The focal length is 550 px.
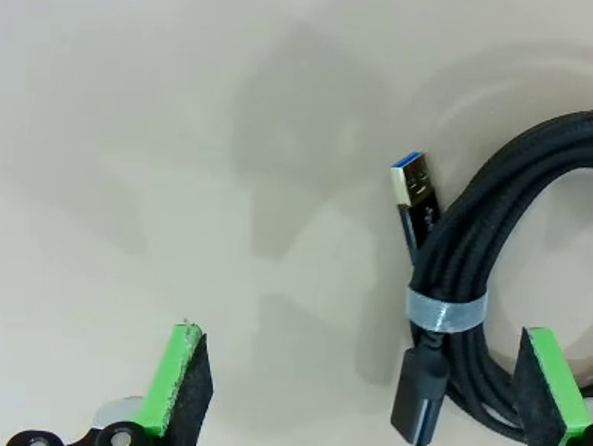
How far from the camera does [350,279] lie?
17.9 centimetres

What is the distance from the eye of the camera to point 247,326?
0.19 m

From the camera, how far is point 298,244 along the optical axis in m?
0.18

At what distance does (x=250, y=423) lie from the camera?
0.669 feet

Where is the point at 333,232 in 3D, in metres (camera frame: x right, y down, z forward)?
(0.012, 0.003, 0.173)

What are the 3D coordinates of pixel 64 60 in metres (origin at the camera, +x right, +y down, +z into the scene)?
(-0.075, -0.051, 0.161)

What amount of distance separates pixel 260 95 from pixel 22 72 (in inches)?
3.23

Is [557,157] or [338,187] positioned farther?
[338,187]

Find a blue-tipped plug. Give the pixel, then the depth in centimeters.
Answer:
(412, 189), 15.6 centimeters

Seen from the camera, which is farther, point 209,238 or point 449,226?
point 209,238

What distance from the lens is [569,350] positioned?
18.3 cm

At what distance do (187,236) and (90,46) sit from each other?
0.226ft

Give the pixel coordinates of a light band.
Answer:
(444,312)

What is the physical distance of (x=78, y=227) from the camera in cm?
18.1

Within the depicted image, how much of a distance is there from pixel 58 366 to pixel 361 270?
127 millimetres

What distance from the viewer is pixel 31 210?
18.0 cm

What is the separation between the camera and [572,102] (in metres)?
0.15

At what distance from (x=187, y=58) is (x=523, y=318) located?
0.14 metres

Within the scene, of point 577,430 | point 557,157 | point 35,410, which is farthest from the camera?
point 35,410
